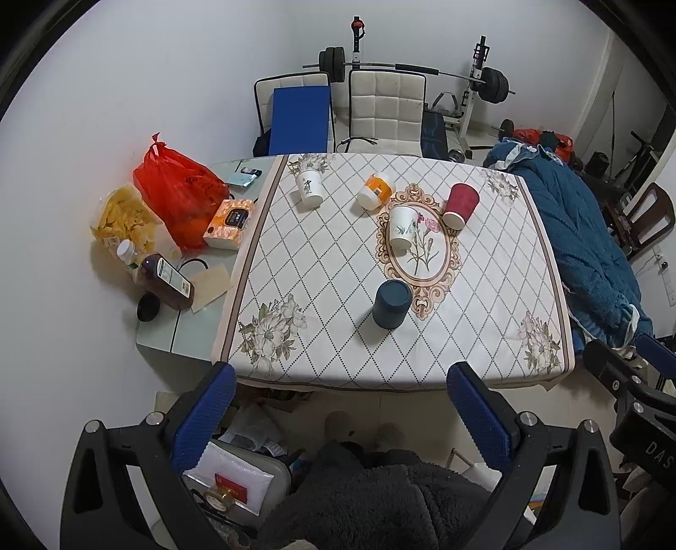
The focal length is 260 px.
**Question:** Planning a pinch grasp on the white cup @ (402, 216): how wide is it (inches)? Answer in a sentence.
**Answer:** To grasp the white cup @ (402, 216), the gripper must open about 2.6 inches.

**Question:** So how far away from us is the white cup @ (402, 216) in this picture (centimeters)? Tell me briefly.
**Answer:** The white cup @ (402, 216) sits 57.9 centimeters from the camera.

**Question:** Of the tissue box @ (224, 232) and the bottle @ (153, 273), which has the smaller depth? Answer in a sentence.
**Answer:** The tissue box @ (224, 232) and the bottle @ (153, 273) differ in depth, and the closer of them is the bottle.

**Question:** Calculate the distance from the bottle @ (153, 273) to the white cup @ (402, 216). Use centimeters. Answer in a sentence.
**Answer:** The real-world distance between the bottle @ (153, 273) and the white cup @ (402, 216) is approximately 56.7 centimeters.

